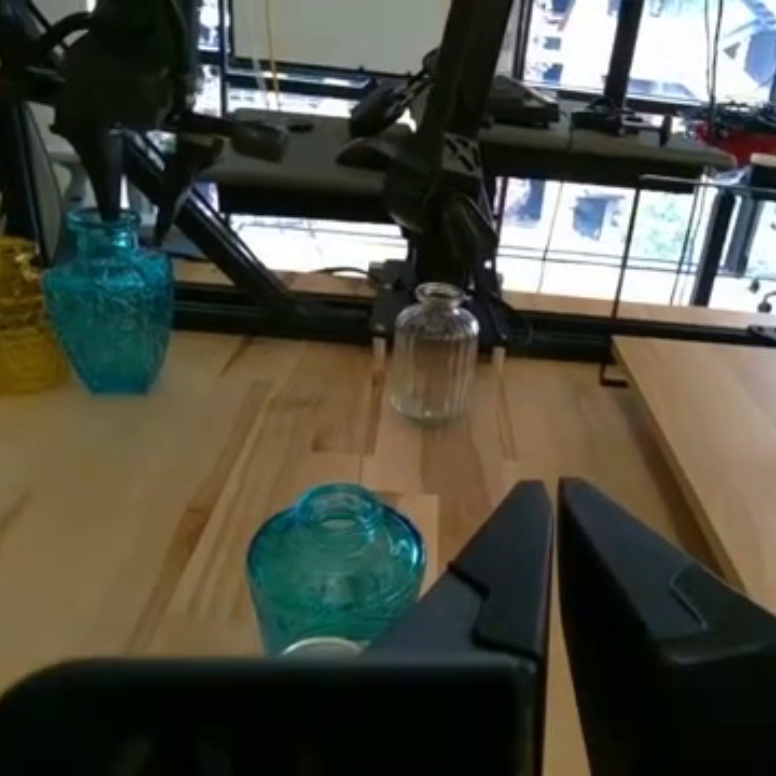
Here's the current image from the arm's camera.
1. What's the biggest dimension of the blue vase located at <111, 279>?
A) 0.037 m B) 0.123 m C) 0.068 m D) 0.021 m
B
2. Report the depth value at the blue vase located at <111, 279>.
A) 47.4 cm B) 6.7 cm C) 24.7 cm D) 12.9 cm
A
